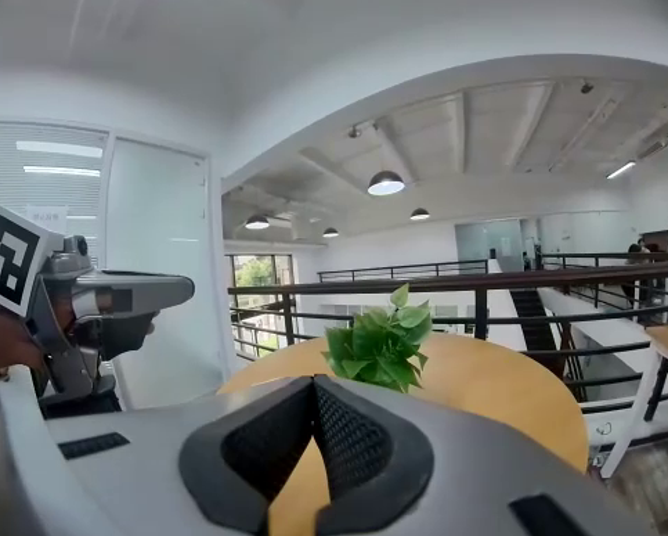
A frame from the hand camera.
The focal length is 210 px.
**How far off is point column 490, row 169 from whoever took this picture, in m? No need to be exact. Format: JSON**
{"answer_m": 5.0}

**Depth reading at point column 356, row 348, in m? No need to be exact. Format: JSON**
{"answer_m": 0.3}

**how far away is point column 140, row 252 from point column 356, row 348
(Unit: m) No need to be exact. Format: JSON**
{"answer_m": 1.9}

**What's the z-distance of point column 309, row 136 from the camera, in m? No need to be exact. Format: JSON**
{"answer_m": 1.5}

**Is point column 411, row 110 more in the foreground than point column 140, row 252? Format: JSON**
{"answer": false}

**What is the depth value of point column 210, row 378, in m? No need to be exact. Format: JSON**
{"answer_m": 1.7}

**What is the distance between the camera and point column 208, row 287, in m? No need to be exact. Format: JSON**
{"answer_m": 1.8}

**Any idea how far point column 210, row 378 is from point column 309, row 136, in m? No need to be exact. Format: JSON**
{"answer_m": 2.4}

